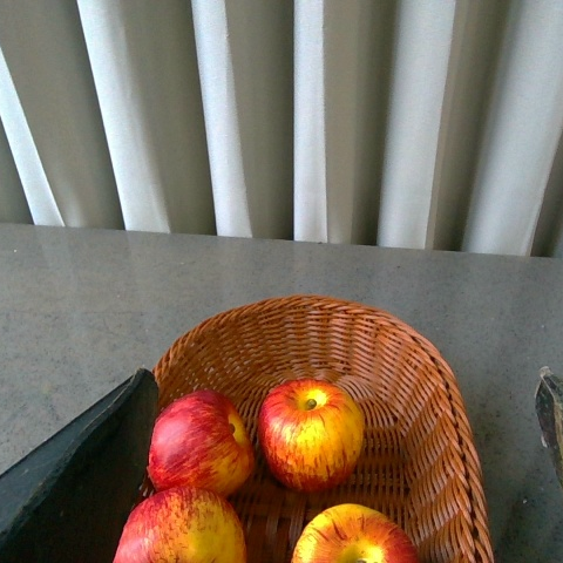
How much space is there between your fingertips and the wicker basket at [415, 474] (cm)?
Roughly 25.6 centimeters
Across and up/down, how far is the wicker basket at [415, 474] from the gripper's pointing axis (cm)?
7.2 centimeters to the right, then 20.4 centimeters down
